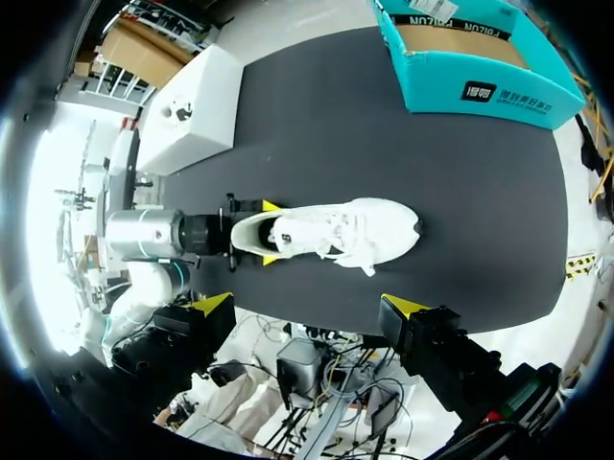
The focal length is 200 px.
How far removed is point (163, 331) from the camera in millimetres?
61

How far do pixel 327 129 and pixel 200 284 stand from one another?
53.1 centimetres

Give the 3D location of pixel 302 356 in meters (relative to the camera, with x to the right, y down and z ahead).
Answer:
(-0.032, 0.710, 0.936)

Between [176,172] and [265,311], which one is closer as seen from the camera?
[265,311]

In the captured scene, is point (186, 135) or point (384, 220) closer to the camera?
point (384, 220)

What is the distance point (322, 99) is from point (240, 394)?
1583mm

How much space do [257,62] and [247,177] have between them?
1.229ft

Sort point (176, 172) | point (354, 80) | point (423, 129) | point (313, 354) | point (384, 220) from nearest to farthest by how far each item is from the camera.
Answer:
point (384, 220) < point (423, 129) < point (354, 80) < point (176, 172) < point (313, 354)

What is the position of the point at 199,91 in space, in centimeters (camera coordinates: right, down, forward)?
(-24.7, -30.5, 33.5)

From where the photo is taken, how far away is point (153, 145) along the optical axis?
0.52 m

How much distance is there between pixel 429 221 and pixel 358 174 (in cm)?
14.6

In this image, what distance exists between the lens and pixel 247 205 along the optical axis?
361 millimetres

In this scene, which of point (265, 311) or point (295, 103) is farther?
point (265, 311)

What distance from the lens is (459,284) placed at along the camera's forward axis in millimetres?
265

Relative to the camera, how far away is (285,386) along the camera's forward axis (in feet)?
2.67

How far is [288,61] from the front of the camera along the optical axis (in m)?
0.40

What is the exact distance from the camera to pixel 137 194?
6.354 feet

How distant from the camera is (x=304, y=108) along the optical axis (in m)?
0.38

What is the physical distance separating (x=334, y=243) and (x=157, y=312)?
23.7cm

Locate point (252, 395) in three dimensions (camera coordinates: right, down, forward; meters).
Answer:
(-0.421, 1.282, 1.095)

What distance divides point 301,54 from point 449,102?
37.9 centimetres

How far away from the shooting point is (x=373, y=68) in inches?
12.41

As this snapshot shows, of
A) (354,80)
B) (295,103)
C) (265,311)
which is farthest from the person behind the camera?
(265,311)
